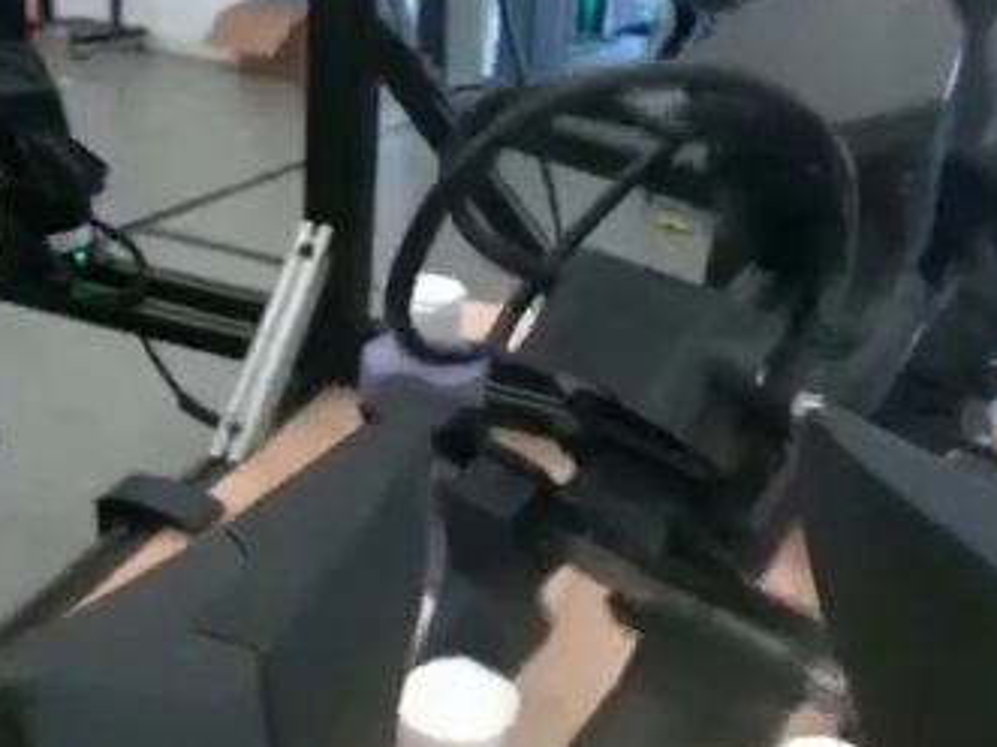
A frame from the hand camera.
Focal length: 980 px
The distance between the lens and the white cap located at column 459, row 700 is 21 centimeters.
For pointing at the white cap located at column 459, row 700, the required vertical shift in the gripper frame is down.
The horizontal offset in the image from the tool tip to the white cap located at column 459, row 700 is 3 centimeters to the left.
